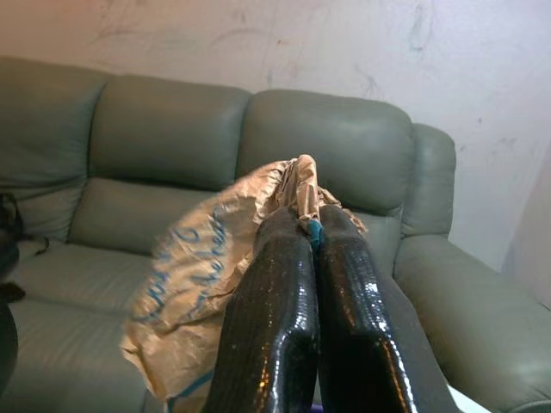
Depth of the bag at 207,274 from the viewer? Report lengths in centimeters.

About 12 centimeters

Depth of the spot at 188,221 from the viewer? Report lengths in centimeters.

About 14 centimeters

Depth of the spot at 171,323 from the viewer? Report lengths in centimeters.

About 11 centimeters

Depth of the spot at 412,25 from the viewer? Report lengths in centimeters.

About 116 centimeters

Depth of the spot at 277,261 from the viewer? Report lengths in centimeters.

About 7 centimeters

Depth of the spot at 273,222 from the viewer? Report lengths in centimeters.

About 10 centimeters

